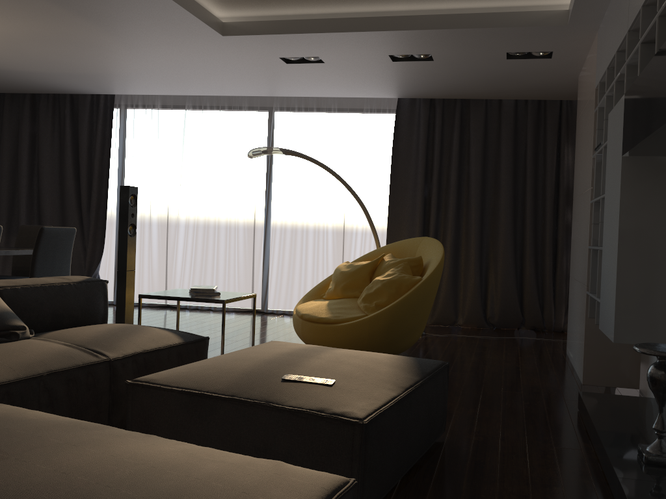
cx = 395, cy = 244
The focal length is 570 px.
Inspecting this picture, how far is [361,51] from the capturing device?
468 centimetres

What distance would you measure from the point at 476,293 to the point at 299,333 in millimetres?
2427

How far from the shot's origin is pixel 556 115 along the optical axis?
6.10 meters

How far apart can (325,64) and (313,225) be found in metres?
2.27

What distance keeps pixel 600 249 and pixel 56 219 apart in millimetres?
6458

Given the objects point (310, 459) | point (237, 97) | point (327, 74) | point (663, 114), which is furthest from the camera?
point (237, 97)

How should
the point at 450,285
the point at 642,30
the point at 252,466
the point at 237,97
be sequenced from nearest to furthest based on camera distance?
the point at 252,466 < the point at 642,30 < the point at 450,285 < the point at 237,97

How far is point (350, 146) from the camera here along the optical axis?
677cm

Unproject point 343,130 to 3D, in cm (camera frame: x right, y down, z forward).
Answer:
(-62, -134, 677)

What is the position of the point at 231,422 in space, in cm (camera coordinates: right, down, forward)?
(-60, 65, 207)

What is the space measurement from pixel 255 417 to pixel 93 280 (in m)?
2.03

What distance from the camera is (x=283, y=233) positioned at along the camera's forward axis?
6.83 meters

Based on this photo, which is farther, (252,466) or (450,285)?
(450,285)

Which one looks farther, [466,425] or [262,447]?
[466,425]

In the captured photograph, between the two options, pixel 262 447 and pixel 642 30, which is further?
pixel 642 30

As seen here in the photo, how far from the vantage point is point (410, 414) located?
228 centimetres

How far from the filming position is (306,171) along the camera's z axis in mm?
6869

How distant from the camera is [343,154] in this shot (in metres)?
6.77

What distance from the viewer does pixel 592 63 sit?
4252 mm

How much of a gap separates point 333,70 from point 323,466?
409cm

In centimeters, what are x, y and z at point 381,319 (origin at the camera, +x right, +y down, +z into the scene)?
(-10, 53, 401)

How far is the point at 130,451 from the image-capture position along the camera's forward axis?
4.85 feet

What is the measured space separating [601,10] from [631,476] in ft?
9.31
